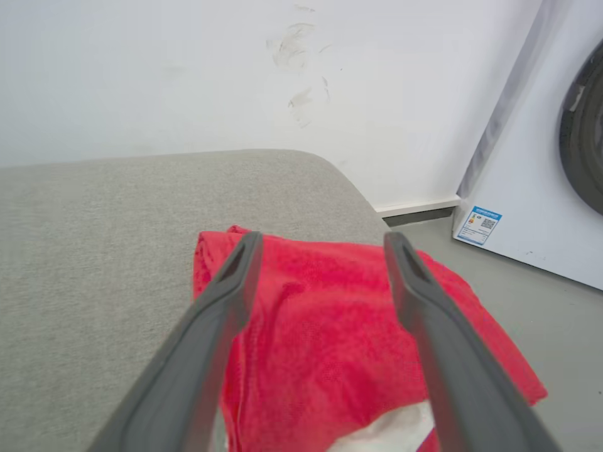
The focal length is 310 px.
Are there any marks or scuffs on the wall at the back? Yes, the wall has several scuffed patches.
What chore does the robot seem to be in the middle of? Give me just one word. Folding
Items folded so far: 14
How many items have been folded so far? So far, 14 items have been folded.
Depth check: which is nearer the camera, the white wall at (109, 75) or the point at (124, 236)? the point at (124, 236)
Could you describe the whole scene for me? A bright red piece of cloth lies on a grey surface with a rounded corner, with two blurry gripper fingers reaching in from the bottom of the view. Behind it is a scuffed white wall, and on the right stands a white appliance with a dark round door and a blue-and-white label.
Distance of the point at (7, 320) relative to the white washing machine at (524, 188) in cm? 85.4 centimetres
